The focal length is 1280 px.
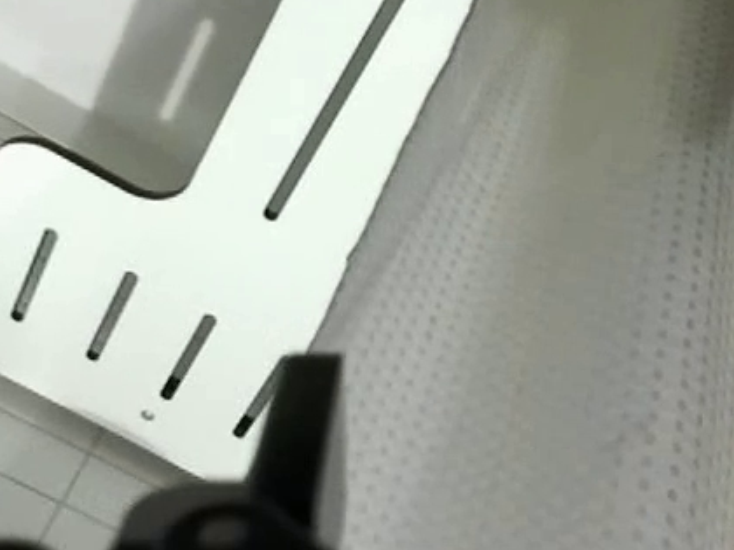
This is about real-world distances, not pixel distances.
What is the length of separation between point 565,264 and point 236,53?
134.4cm

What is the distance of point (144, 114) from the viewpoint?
6.101ft

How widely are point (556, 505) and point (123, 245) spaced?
0.983 m

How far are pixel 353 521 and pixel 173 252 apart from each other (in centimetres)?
95.8

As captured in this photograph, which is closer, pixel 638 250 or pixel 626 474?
pixel 626 474

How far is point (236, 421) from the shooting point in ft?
4.800

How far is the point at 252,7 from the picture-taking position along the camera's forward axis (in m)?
1.710

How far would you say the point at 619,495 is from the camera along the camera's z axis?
1.284 ft

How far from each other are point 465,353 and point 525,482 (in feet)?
0.181

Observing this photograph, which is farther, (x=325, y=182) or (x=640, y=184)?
(x=325, y=182)

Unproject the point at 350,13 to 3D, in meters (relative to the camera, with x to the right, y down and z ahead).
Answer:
(-0.013, -0.218, 1.068)

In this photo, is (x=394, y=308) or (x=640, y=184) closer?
(x=394, y=308)

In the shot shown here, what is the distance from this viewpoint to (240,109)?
116.5 cm

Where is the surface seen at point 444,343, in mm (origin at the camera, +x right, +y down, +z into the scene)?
(26, 23, 429)

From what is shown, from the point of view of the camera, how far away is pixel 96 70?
182.8 centimetres

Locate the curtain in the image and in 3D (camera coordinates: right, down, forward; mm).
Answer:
(598, 210), at (91, -25, 496)

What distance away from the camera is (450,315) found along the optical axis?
439 millimetres

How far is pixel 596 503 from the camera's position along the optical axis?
38.9 centimetres
